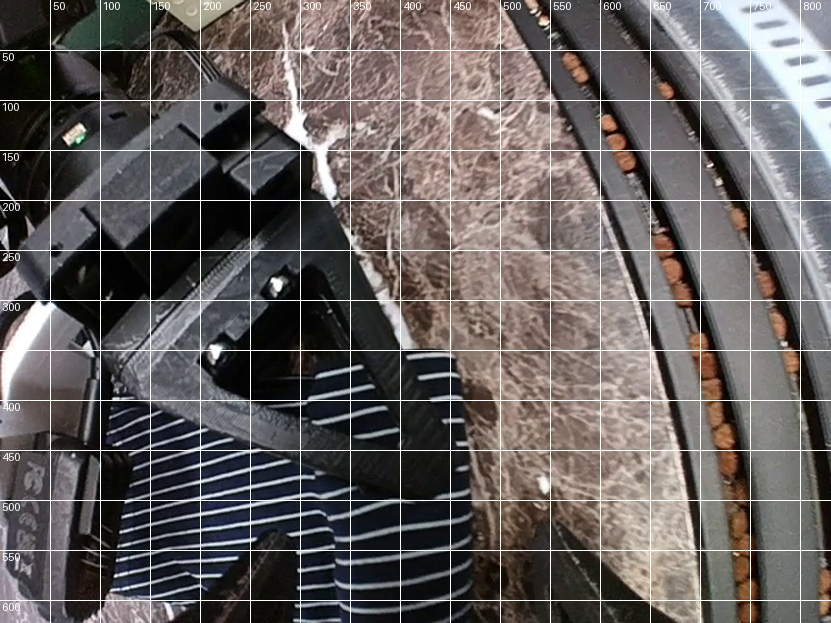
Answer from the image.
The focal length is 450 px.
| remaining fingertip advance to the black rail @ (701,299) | 0.044 m. |
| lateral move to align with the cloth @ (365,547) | 0.012 m to the left. |
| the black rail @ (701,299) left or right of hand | Right. |
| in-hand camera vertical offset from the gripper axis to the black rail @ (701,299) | 0.044 m up. |
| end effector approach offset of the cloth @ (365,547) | 0.006 m. |
